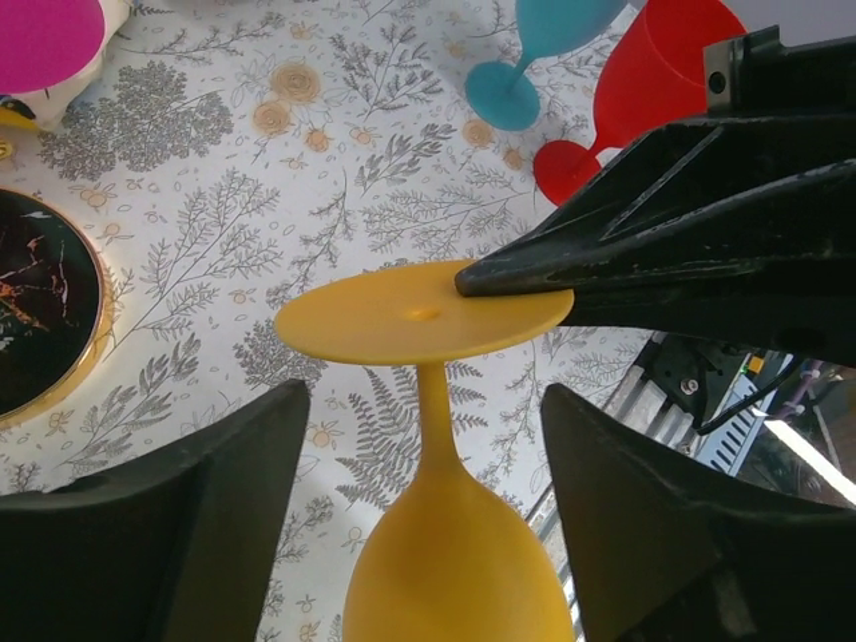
Q: lateral offset of the flower-printed table cover at pixel [262, 150] from the end effector's fingertips. (in millimeters)

left: 126 mm

Determine if the end effector, advanced 100 mm along its pointing direction, would still be short of the flower-printed table cover at pixel [262, 150]. Write 1 for yes and 0 for no.

1

